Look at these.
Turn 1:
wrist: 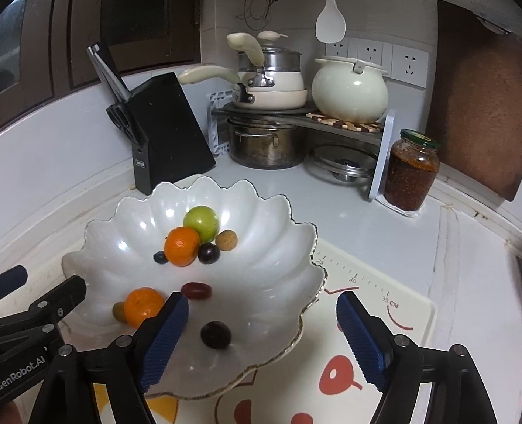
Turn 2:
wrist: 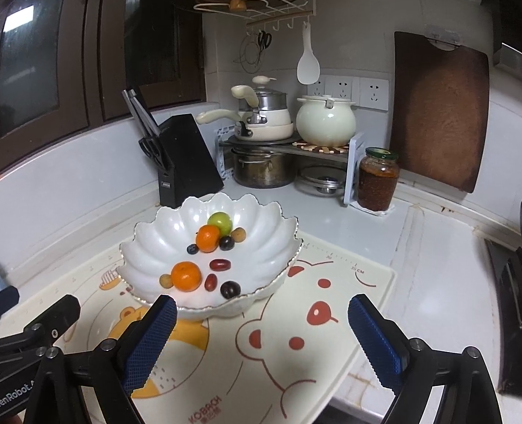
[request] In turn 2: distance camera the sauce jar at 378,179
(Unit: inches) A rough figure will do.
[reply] 19 inches
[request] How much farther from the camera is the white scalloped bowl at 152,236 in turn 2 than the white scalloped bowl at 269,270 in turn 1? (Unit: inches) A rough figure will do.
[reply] 5 inches
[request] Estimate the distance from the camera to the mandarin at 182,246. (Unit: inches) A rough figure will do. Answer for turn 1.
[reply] 10 inches
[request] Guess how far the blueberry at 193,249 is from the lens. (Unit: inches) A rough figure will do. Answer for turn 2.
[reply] 15 inches
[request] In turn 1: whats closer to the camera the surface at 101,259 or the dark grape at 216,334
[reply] the dark grape at 216,334
